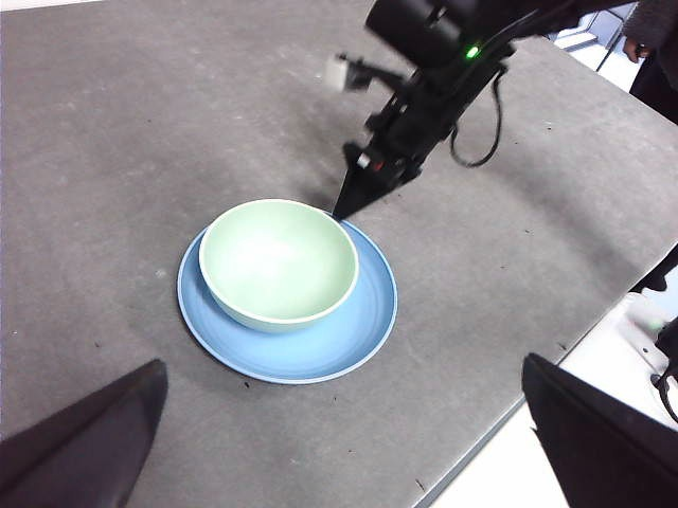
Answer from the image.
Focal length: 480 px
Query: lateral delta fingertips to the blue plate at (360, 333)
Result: 1.2 cm to the right
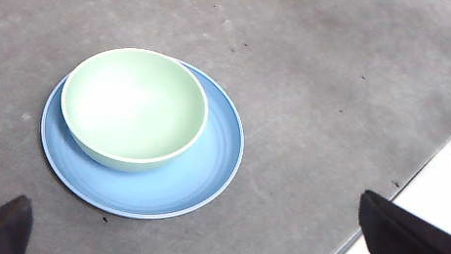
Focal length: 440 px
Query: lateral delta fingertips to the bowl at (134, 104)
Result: 7.1 cm to the left
